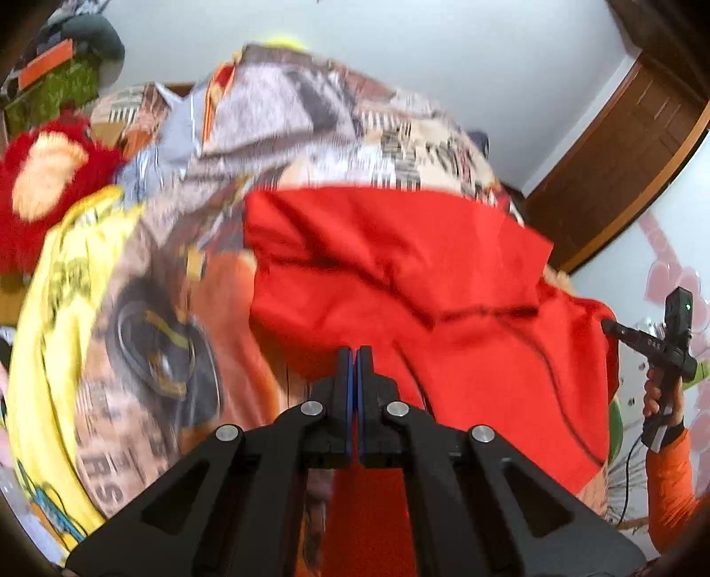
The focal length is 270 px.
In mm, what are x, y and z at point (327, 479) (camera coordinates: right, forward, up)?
(-22, 175, -153)

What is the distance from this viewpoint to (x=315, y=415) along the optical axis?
0.074 m

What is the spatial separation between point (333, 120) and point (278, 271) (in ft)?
1.123

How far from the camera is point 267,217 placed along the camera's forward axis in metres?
0.292

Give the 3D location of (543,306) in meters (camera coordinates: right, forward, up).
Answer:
(0.273, 0.329, -0.030)

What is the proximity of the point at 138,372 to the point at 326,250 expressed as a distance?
0.219m

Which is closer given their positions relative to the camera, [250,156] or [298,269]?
[298,269]

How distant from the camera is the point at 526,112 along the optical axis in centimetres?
129.1

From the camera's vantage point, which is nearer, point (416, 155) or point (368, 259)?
point (368, 259)

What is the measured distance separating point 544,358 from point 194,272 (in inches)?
16.67

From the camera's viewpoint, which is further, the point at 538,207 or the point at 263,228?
the point at 538,207

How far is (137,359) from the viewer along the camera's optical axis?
158 millimetres

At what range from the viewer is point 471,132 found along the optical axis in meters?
1.377

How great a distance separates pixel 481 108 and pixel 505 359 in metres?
1.684

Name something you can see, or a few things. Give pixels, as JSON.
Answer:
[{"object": "red plush toy", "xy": [40, 187]}]

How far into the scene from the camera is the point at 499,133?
4.798 ft

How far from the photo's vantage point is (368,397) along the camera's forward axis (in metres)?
0.086

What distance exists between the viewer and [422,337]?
241mm
